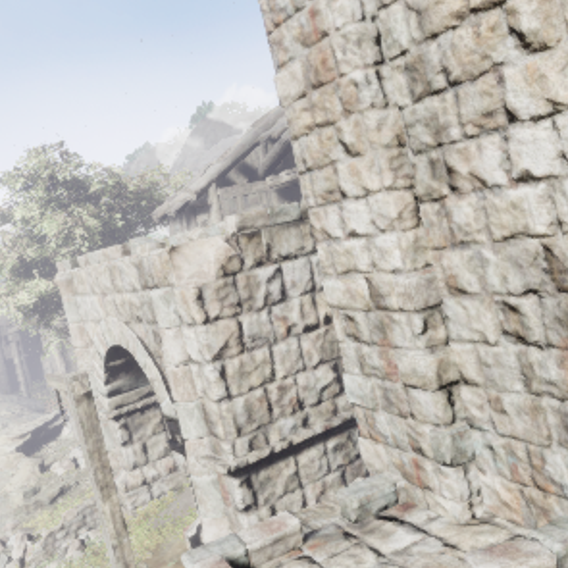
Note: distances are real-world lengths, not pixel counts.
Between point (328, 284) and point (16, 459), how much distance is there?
20447mm

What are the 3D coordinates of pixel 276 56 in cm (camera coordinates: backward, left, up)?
(-633, 11, 228)

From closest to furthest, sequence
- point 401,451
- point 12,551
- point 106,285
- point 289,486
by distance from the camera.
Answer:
point 401,451 → point 289,486 → point 106,285 → point 12,551

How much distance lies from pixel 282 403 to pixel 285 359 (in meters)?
0.73

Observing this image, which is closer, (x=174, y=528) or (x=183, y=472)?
(x=174, y=528)

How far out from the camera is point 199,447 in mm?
10033

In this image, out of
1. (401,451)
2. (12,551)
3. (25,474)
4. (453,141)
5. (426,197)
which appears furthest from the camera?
(25,474)

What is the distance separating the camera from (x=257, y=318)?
992 centimetres

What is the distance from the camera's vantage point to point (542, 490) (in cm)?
524

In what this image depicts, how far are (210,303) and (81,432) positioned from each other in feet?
8.86

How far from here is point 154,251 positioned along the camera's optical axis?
10.1 meters

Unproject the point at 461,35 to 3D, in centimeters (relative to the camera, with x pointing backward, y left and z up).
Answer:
(-484, -129, 184)

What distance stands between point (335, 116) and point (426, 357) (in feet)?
7.62

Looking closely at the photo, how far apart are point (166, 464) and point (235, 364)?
636cm

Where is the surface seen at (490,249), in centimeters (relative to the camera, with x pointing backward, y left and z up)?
(-509, -159, 26)

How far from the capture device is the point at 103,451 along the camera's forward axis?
8.63 meters

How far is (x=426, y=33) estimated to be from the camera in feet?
16.7

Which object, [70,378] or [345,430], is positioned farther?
[345,430]

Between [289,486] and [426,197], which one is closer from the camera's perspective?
[426,197]

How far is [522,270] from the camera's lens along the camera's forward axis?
4.88m

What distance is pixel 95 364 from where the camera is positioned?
45.9 ft

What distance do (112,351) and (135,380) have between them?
136cm

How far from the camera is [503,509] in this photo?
18.6ft
